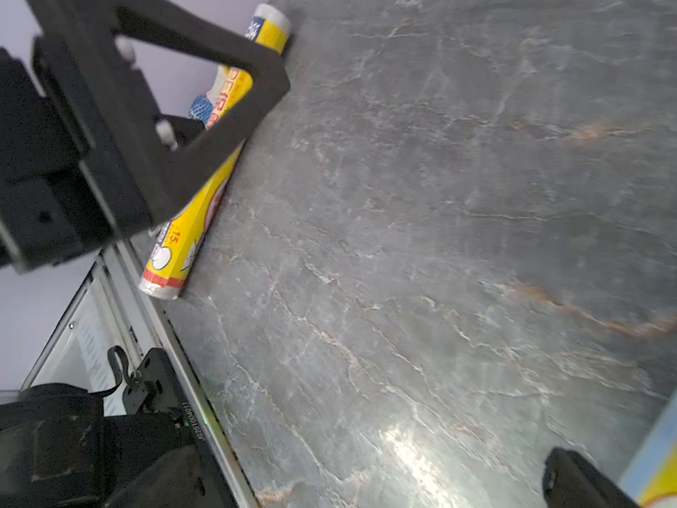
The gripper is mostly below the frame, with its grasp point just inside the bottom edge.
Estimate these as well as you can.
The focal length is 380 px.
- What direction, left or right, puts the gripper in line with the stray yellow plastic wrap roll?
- Going by the photo, left.
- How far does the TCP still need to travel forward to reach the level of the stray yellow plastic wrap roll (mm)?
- That'd be 287 mm.
